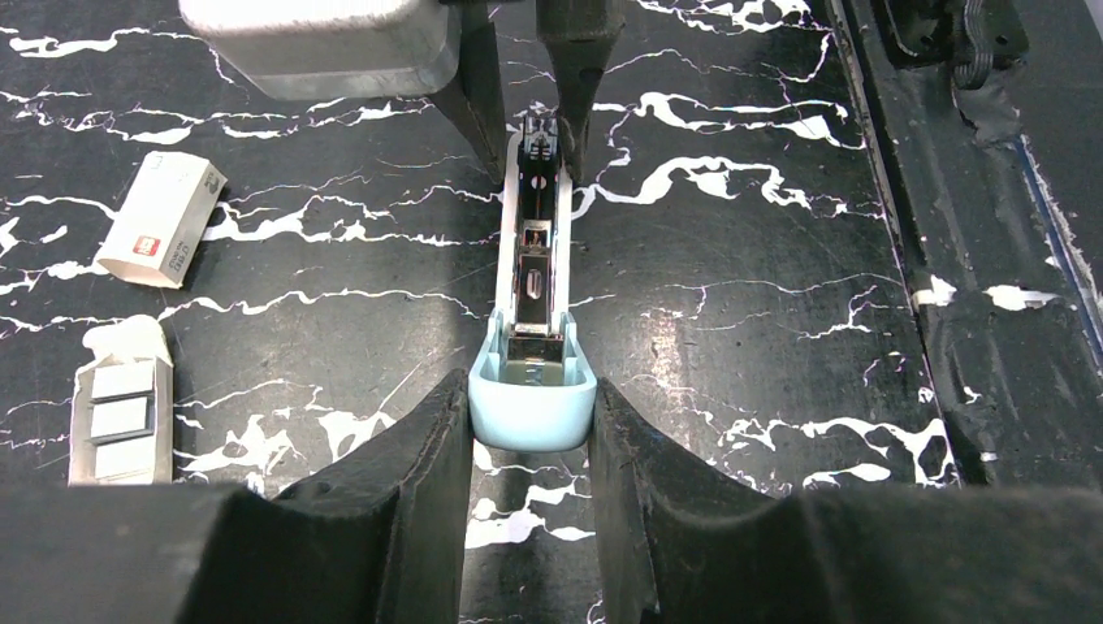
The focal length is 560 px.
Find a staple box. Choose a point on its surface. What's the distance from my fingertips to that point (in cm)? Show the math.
Where the fingertips would meet: pixel (532, 384), depth ≈ 14.9 cm
Staple box: pixel (163, 217), depth ≈ 22.7 cm
Ahead = object depth - fingertip depth = 22.7 - 14.9 = 7.8 cm
Right of the fingertips ≈ -15.2 cm
Down from the fingertips ≈ -5.8 cm
Total distance = √(ahead² + right² + down²) = √(7.8² + (-15.2)² + (-5.8)²) = 18.0 cm
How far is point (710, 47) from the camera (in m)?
0.292
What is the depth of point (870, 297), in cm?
24.5
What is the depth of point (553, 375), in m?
0.165
